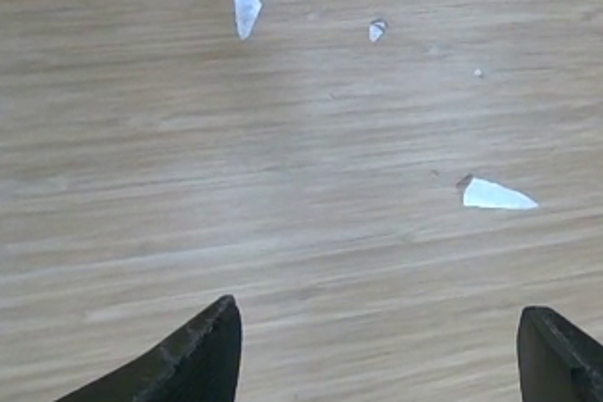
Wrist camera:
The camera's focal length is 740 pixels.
- The small white scrap @ (485,195), left of the hand or right of it? Reply in plain English.
- Looks like right.
- What is the depth gap between the gripper fingertips and the small white scrap @ (485,195), along the approach direction only? Reply in plain English.
- Looks like 12.4 cm.
